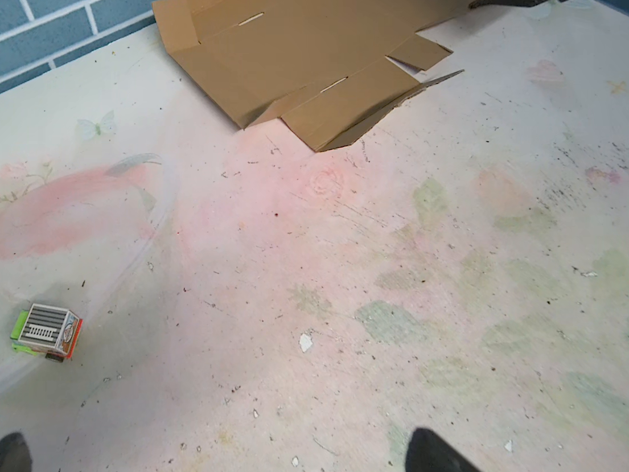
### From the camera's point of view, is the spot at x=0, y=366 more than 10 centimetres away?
Yes.

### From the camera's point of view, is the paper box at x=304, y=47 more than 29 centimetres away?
Yes.

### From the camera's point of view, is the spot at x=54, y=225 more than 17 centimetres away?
Yes.

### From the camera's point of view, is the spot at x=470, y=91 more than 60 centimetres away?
No.

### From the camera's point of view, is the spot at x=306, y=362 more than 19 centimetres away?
Yes.

